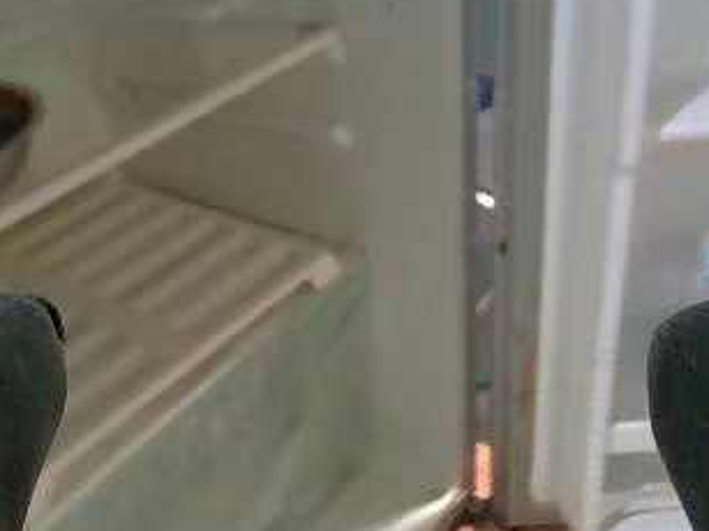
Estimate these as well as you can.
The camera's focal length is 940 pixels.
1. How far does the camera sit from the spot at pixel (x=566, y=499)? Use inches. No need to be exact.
Its depth is about 28 in.
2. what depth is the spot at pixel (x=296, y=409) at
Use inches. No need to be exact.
It's roughly 28 in from the lens.
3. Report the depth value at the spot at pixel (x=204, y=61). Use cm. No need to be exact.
Its depth is about 54 cm.
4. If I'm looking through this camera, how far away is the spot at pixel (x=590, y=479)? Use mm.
I'd say 659 mm.
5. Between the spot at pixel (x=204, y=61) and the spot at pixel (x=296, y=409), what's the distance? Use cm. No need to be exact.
Roughly 28 cm in a straight line.
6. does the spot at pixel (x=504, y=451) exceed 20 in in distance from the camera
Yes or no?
yes
